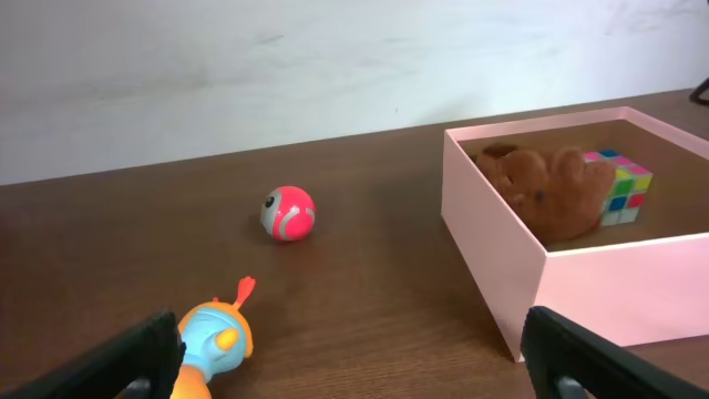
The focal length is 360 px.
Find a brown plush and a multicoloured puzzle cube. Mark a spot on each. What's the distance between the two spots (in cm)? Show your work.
Brown plush: pixel (552, 187), depth ~ 32.0 cm
Multicoloured puzzle cube: pixel (634, 176), depth ~ 33.0 cm
Difference across the image ~ 8.3 cm
Depth difference = 33.0 - 32.0 = 1.0 cm
Distance = sqrt(difference across the image**2 + depth difference**2) = sqrt(8.3**2 + 1.0**2) = 8.4 cm
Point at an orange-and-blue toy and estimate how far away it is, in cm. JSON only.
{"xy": [215, 330], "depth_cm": 24.8}
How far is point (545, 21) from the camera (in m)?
0.57
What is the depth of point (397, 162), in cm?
52.7
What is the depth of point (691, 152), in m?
0.30
